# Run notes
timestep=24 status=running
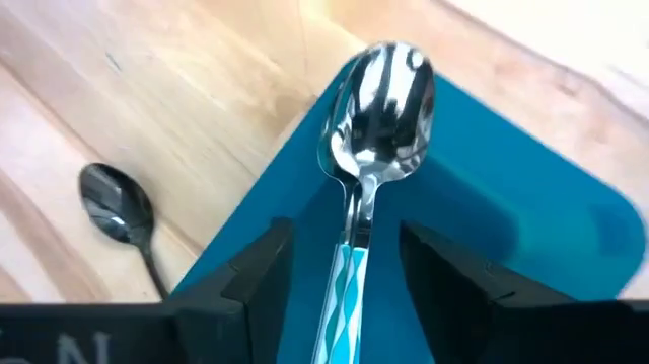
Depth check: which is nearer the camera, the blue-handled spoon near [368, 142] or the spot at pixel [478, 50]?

blue-handled spoon near [368, 142]

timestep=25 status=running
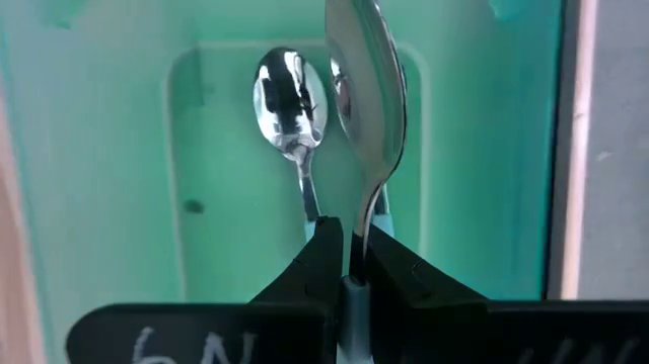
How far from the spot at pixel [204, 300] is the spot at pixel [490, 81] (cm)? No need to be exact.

16

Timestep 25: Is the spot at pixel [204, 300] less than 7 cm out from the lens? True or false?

false

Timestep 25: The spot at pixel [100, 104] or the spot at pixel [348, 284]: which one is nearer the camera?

spot at pixel [348, 284]

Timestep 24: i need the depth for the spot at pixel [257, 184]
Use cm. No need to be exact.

14

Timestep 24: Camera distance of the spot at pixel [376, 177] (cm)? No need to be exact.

13

